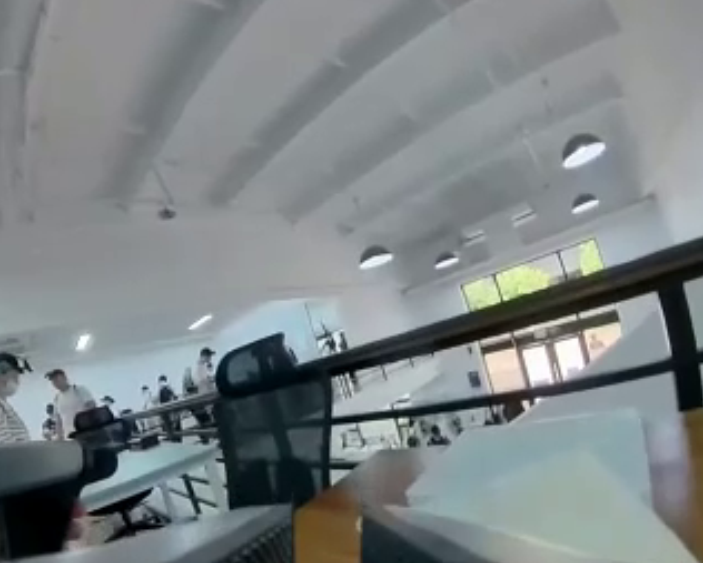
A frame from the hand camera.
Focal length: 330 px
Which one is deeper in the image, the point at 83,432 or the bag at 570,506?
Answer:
The point at 83,432
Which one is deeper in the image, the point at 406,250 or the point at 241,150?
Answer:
The point at 406,250
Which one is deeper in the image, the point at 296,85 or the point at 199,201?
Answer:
The point at 199,201
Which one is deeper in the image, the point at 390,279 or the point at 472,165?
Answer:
The point at 390,279
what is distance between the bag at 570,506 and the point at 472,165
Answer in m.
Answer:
About 5.71 meters
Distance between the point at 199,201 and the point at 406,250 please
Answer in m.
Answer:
About 3.99 meters
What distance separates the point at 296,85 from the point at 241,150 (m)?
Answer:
About 1.09 meters
